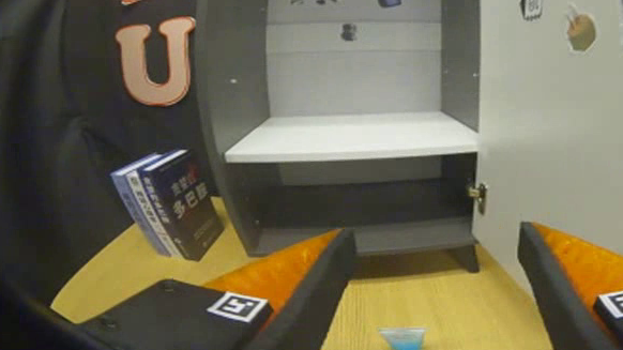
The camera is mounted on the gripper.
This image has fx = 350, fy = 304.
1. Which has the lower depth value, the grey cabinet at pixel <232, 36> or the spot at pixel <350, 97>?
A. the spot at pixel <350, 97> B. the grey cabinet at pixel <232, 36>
B. the grey cabinet at pixel <232, 36>
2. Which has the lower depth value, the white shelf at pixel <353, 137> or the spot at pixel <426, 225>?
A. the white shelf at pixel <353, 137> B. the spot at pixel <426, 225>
A. the white shelf at pixel <353, 137>
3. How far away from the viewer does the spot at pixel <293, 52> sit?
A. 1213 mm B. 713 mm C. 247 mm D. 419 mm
B. 713 mm
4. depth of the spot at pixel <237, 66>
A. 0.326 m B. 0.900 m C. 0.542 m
C. 0.542 m
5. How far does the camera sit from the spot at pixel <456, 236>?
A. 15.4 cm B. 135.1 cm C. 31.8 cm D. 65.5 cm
D. 65.5 cm
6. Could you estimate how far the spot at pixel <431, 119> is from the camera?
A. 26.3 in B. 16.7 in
A. 26.3 in
